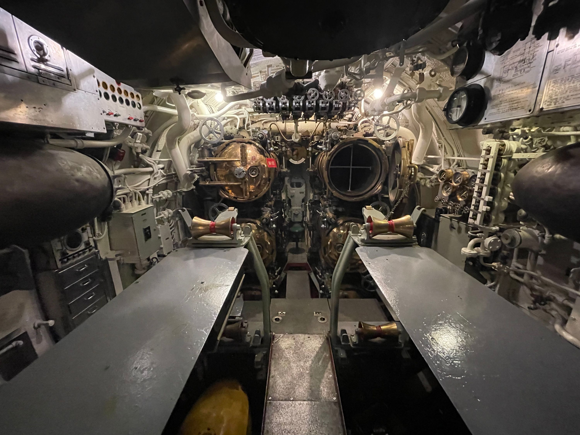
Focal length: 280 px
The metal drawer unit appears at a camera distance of 1.7 meters.
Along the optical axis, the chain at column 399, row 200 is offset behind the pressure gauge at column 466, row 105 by 1.1 meters.
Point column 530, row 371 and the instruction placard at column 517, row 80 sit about 1.2 meters from each other.
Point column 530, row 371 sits 0.9 meters from the camera.
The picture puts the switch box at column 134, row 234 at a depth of 1.9 meters.
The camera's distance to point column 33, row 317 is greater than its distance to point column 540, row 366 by 0.7 meters.
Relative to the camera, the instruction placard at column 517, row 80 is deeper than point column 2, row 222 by 0.5 meters.
